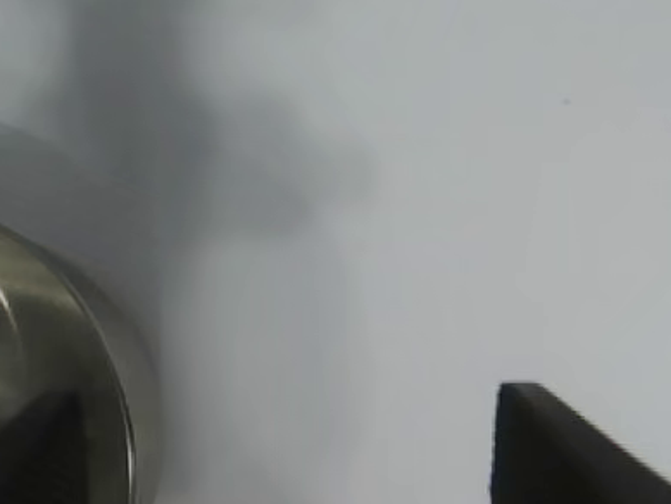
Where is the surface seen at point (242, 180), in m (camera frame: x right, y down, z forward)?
(-0.046, -0.036, 0.437)

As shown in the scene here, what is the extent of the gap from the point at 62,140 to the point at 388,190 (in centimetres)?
17.6

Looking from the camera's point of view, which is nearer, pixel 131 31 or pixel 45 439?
pixel 45 439

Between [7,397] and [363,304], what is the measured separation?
190 mm

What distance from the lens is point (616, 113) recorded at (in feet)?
1.33

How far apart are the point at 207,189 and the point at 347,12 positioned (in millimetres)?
111

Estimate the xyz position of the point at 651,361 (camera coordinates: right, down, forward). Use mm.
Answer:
(135, 47, 395)

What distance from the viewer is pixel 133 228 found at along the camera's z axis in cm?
44.6

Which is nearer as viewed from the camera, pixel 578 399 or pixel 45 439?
pixel 45 439

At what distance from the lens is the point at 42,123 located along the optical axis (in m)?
0.46

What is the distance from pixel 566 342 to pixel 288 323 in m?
0.13

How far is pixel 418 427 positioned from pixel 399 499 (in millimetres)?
34

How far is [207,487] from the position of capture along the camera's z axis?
16.89 inches

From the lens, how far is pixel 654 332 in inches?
15.56

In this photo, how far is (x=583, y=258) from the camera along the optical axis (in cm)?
40.3

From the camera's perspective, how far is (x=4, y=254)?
0.43m

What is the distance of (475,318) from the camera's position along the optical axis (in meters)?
0.41

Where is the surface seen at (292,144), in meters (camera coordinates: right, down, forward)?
(-0.021, -0.053, 0.433)

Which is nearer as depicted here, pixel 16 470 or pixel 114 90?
pixel 16 470

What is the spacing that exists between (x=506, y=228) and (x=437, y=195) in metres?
0.04

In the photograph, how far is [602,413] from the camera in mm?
397
